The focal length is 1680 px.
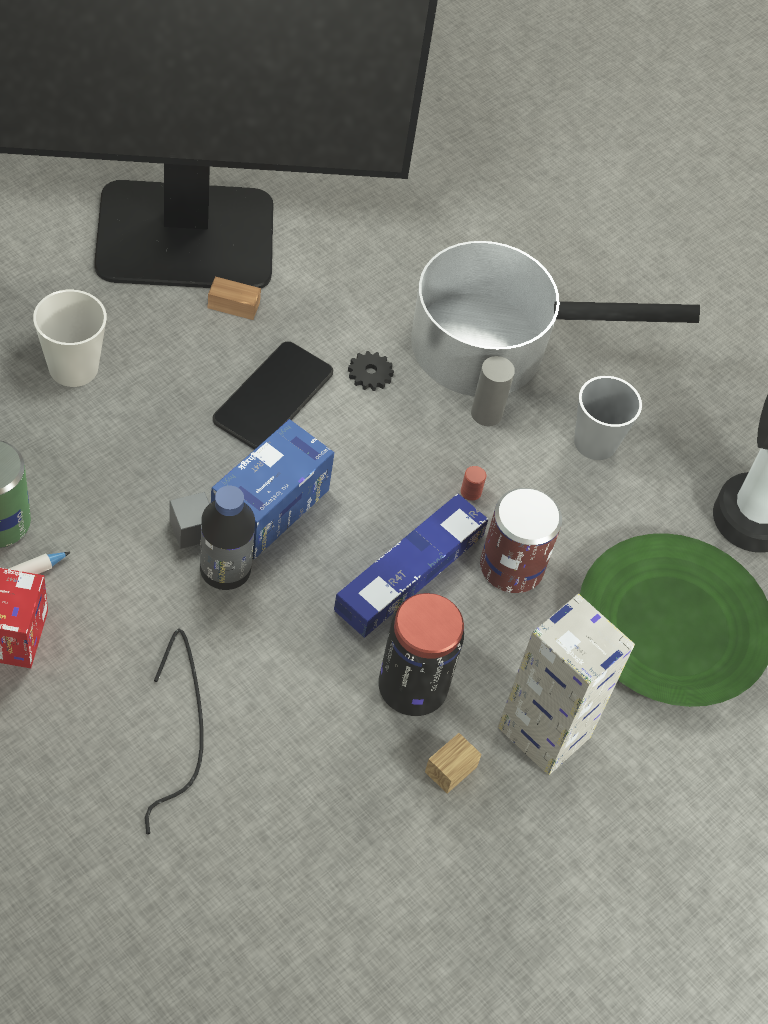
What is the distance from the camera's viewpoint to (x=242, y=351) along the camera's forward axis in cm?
204.1

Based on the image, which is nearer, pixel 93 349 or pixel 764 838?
pixel 764 838

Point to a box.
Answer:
(564, 683)

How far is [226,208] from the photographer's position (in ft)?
7.07

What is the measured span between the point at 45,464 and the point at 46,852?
0.47m

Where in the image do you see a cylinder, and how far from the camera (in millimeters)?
(473, 483), 1926 millimeters

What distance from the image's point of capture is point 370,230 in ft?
7.14

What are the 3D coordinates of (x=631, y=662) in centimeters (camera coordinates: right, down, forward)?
(27.2, 16.6, 184.9)

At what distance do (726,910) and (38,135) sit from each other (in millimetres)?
1167

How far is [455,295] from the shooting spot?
2.12 metres

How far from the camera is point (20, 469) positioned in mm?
1780

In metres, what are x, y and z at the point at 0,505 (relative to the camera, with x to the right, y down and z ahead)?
(-0.406, -0.007, 1.781)

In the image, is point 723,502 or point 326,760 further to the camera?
point 723,502

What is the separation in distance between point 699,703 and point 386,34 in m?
0.81

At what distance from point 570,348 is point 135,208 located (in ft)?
1.90

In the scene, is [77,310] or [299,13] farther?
[77,310]

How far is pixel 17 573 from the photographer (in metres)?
1.75

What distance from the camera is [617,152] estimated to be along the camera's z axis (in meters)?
2.31

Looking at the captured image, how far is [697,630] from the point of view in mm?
1886
